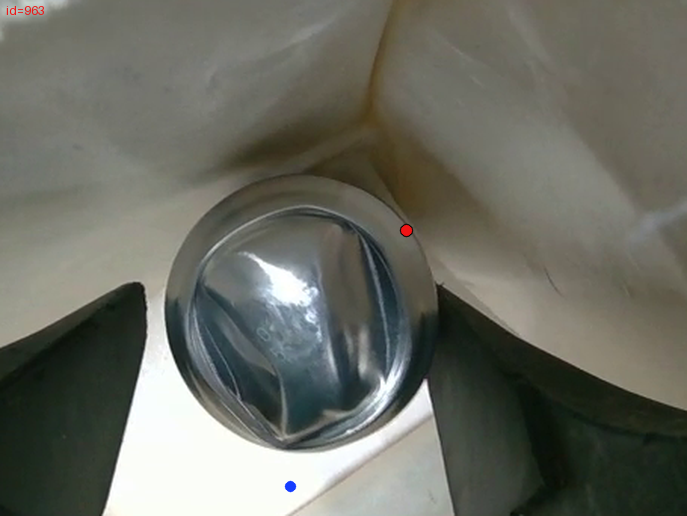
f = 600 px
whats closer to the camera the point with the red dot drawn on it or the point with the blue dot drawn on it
the point with the red dot drawn on it

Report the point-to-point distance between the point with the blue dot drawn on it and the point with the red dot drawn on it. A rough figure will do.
8in

